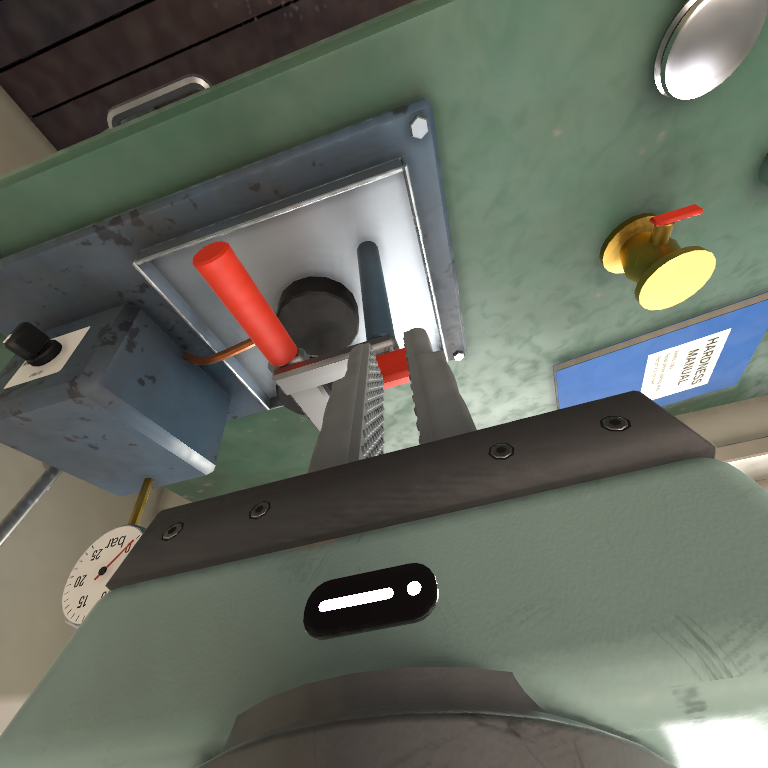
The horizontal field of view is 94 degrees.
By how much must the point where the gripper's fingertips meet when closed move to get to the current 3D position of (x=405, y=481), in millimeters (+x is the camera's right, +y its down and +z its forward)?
(-1, 33, -117)

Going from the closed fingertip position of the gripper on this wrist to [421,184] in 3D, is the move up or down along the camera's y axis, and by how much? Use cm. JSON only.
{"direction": "up", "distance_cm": 16.6}

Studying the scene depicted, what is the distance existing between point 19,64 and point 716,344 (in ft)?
5.13

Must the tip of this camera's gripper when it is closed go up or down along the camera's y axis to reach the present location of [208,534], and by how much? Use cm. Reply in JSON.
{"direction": "down", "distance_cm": 4.5}

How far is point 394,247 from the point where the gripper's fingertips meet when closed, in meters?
0.21

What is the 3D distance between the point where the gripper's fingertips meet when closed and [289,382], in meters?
0.11

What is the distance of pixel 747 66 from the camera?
291 millimetres

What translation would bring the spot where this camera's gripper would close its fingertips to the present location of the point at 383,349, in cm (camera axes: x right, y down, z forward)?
(-0.5, -1.0, 6.4)

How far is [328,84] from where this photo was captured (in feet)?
0.89

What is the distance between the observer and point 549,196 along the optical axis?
35.4 centimetres

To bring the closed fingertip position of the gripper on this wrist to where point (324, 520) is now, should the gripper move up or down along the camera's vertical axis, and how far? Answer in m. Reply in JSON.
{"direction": "down", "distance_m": 0.039}

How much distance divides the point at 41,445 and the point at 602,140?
0.60 metres

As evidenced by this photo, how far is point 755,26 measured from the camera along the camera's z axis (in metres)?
0.26

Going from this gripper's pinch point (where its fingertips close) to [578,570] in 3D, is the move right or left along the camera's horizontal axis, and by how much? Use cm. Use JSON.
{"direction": "right", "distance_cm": 1.9}

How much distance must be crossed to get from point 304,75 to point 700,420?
906mm

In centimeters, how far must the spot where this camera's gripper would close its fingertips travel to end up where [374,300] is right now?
11.2

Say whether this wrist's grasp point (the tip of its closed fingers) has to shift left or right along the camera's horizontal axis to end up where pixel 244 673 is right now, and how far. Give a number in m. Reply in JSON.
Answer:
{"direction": "left", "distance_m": 0.023}

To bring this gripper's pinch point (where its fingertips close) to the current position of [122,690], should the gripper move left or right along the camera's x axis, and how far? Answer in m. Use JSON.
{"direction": "left", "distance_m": 0.040}

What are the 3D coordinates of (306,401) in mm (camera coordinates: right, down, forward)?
(-67, 15, 303)

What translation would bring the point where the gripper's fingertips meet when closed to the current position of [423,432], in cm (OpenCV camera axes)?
(0.6, 2.7, -8.6)
